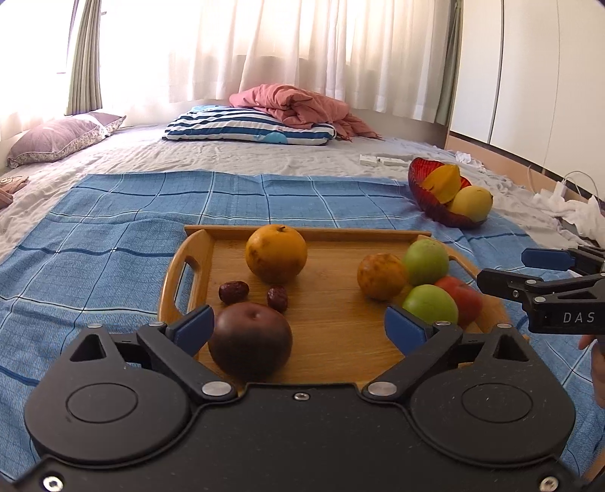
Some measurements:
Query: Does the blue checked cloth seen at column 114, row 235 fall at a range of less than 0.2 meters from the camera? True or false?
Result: false
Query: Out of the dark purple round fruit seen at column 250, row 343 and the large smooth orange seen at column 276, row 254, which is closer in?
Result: dark purple round fruit
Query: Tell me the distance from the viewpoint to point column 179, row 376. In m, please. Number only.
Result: 0.063
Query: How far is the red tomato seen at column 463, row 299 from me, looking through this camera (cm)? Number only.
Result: 25.0
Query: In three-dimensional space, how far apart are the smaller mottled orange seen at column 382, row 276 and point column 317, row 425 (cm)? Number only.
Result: 23.9
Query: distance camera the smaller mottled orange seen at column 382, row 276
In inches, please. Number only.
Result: 10.8
